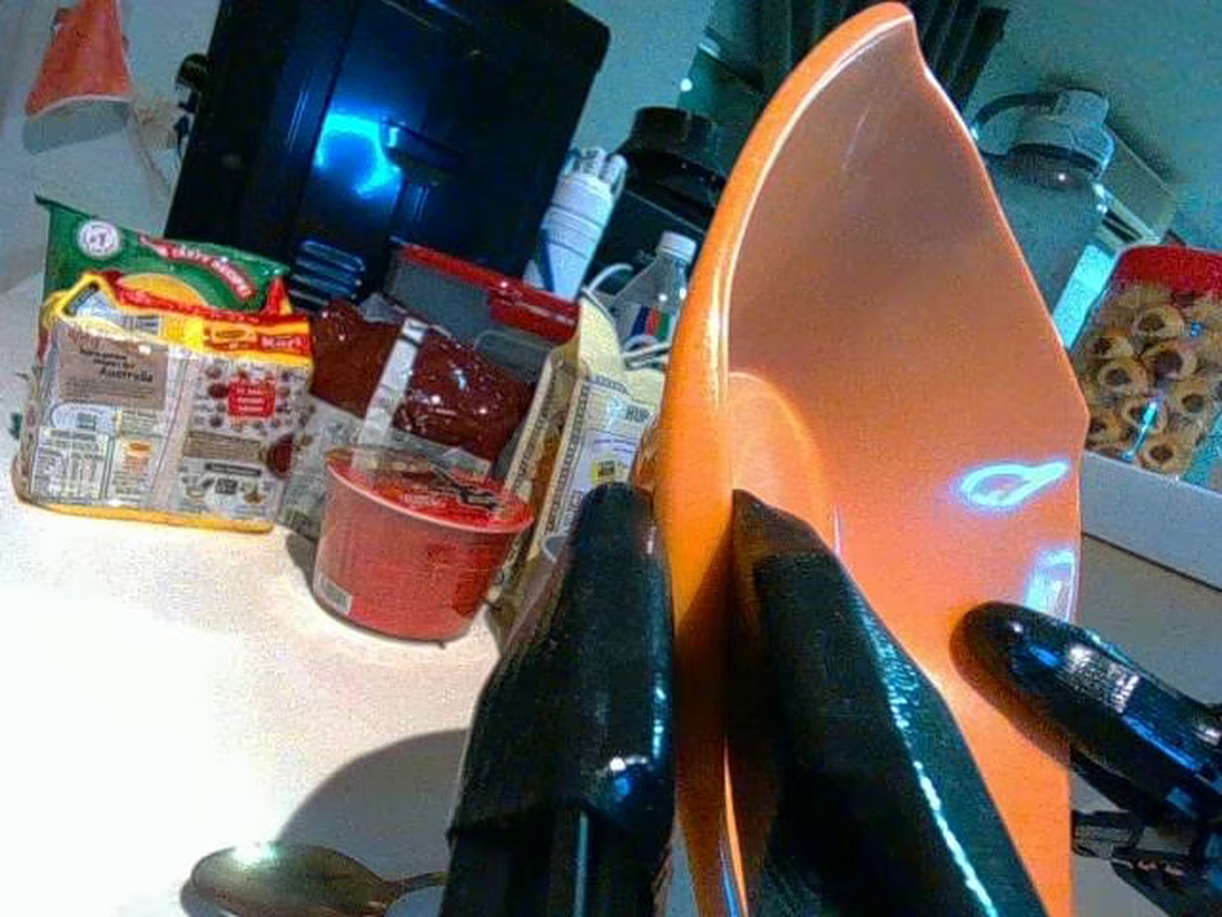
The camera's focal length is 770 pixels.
How far should the jaws open to grab the red cup near (417, 533) (centimeters)? Reply in plain English.
Maybe 10.4 cm.

how far away is the red cup near (417, 533) from the camera in this shot
Use centimeters. Reply in plain English.
43.2 cm or so.

So how far away from us is the bottle near (646, 306) in this picture (centimeters)? Reply in plain English.
Depth: 61.0 cm.

Can you estimate how far the red cup near (417, 533) is from the bottle near (646, 306) (centimeters)? Reply in plain English.
Straight line: 27.6 cm.

